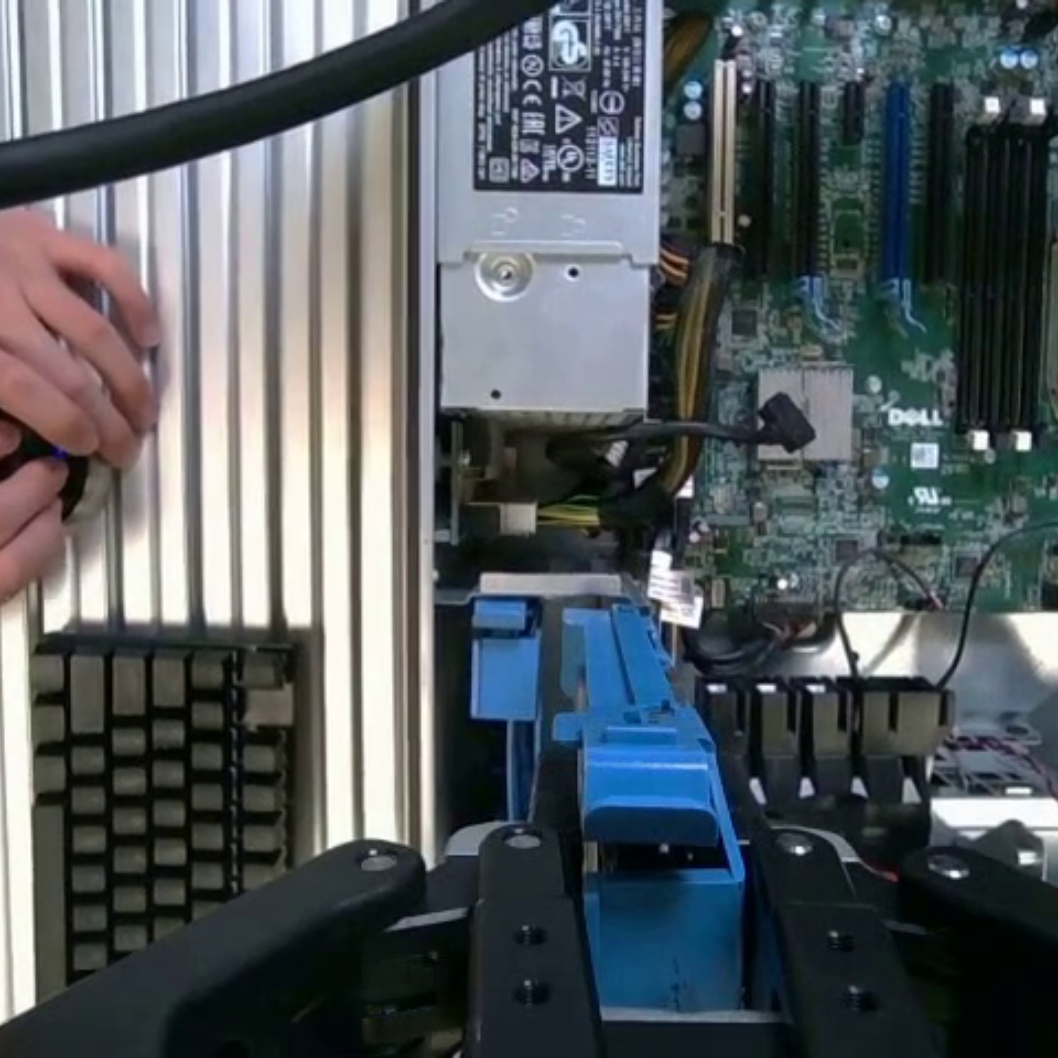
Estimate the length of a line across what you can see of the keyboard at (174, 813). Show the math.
Real span ≈ 11.8 cm
Edges: (36, 813), (287, 813)
Span in the image = 287 - 36 = 251 px
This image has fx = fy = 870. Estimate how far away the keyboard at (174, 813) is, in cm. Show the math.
Depth = focal length * real span / span in the image = 870 * 11.8 / 251 = 40.9 cm
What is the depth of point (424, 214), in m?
0.25
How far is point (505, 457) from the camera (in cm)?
40.0
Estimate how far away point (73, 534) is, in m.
0.43
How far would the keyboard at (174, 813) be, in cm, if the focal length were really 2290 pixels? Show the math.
Depth = focal length * real span / span in the image = 2290 * 11.8 / 251 = 107.7 cm
